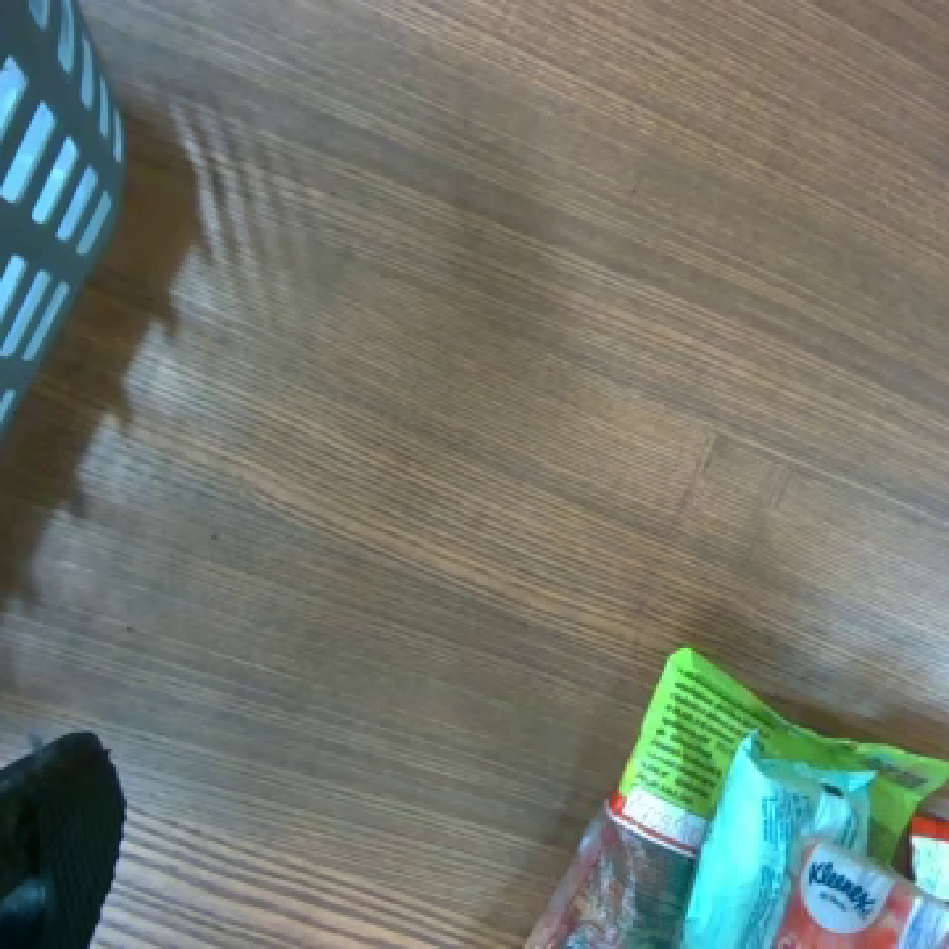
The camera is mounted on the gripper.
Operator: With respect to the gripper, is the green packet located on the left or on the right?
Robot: Right.
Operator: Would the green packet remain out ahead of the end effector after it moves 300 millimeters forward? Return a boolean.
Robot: False
